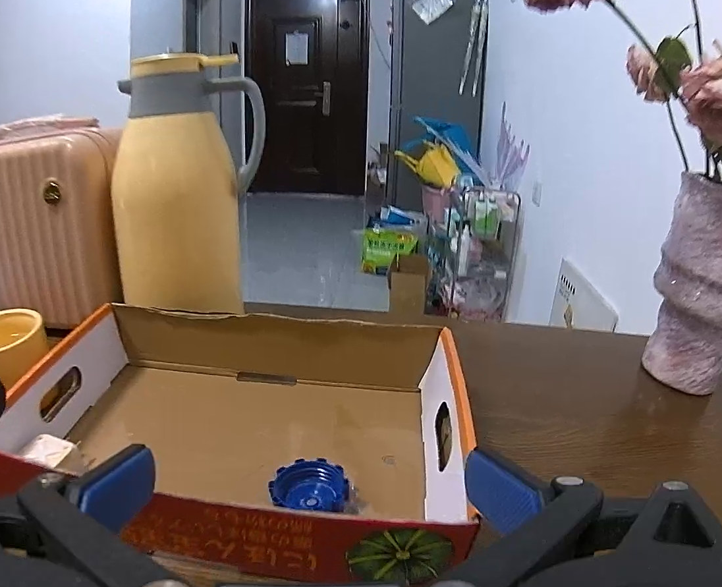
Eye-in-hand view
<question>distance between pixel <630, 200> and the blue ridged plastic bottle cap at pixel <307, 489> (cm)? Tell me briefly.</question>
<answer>Somewhere around 109.1 centimeters.</answer>
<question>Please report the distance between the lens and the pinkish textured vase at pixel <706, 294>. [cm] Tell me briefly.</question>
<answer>Roughly 43.0 centimeters from the viewpoint.</answer>
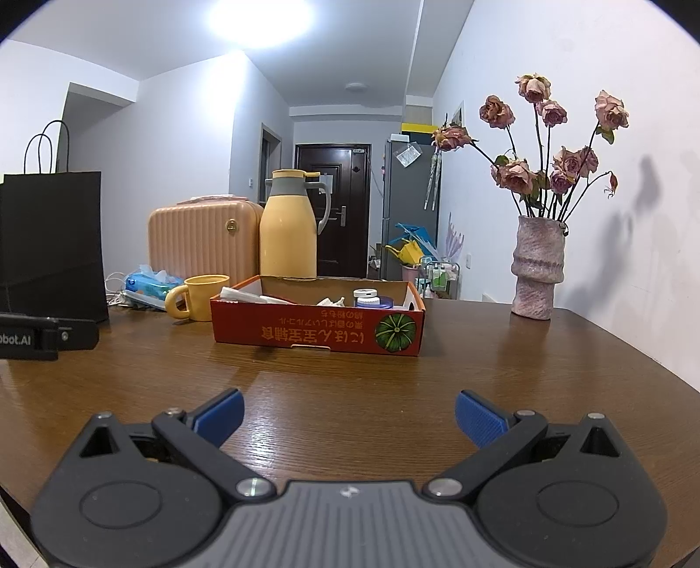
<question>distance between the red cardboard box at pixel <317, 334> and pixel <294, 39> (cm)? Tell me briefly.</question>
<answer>Somewhere around 323.8 centimeters.</answer>
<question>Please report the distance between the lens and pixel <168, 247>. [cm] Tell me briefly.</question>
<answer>Roughly 72.2 centimeters from the viewpoint.</answer>
